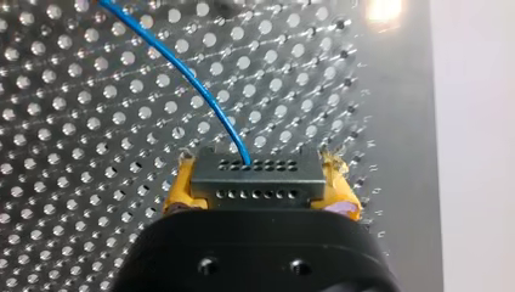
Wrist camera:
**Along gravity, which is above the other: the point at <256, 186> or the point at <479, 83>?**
point at <256, 186>

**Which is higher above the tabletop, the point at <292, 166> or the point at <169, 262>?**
point at <169, 262>

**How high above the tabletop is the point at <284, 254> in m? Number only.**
0.206

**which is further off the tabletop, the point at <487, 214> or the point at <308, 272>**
point at <308, 272>

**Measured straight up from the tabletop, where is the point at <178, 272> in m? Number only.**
0.210

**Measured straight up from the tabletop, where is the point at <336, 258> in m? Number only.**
0.207

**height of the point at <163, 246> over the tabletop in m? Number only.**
0.203

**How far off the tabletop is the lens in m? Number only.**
0.271

